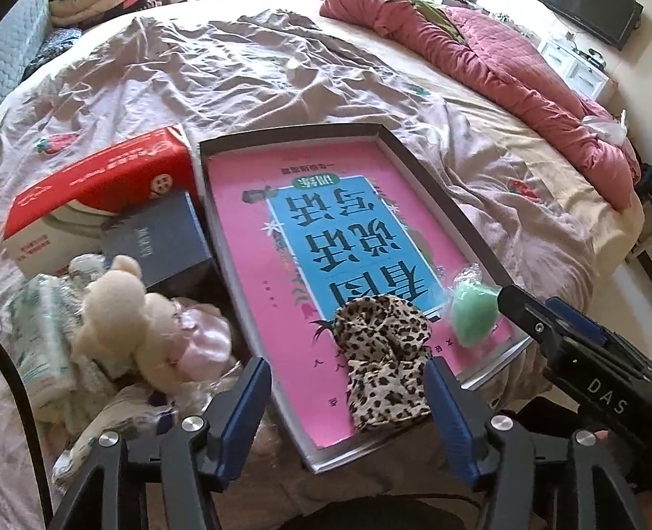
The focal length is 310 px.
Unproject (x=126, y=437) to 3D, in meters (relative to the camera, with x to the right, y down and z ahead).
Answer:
(-0.109, 0.088, 0.118)

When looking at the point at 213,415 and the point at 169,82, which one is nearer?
the point at 213,415

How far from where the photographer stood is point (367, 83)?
498mm

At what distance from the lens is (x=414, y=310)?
0.721 feet

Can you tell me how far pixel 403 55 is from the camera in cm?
73.4

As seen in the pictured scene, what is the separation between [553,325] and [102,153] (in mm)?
334

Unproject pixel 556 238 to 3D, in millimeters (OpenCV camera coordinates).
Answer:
(317, -43, 335)

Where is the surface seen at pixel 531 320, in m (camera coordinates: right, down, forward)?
(0.106, 0.028, 0.130)

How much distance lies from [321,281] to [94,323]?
0.552ft

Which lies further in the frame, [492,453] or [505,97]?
[505,97]

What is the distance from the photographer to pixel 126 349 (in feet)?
0.411

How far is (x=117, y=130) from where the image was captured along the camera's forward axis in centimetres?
32.1

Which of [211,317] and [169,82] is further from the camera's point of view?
[169,82]

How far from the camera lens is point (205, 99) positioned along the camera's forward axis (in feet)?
1.310

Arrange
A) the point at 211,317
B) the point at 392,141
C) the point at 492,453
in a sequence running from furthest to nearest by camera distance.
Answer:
the point at 392,141 > the point at 211,317 > the point at 492,453

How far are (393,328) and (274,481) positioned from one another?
130 mm

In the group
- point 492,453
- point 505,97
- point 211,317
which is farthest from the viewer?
point 505,97

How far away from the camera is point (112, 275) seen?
0.429ft

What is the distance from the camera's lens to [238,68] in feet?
1.533

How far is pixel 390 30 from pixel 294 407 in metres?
1.107

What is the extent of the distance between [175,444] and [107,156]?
0.762 ft

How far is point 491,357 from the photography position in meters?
0.218

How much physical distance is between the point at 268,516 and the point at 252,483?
2.7cm
